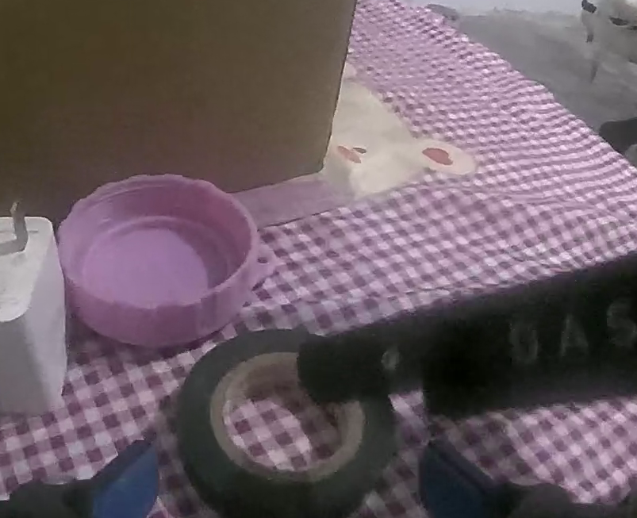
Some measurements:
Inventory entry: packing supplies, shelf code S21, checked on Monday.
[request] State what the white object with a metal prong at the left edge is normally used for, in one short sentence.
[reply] It is normally plugged into a socket to charge electronic devices.
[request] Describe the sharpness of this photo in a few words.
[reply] Soft and slightly grainy.
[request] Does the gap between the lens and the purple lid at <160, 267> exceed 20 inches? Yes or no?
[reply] no
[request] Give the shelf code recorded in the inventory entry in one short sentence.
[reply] The shelf code is S21.
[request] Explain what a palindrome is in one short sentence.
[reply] A palindrome is a word or phrase that reads the same forwards and backwards.
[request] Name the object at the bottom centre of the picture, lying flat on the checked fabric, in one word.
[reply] Tape
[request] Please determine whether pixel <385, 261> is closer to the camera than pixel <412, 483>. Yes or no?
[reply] no
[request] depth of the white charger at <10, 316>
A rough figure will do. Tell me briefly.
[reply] Roughly 6 inches from the viewpoint.
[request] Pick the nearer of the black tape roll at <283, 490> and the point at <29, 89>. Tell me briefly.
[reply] The black tape roll sits closer.
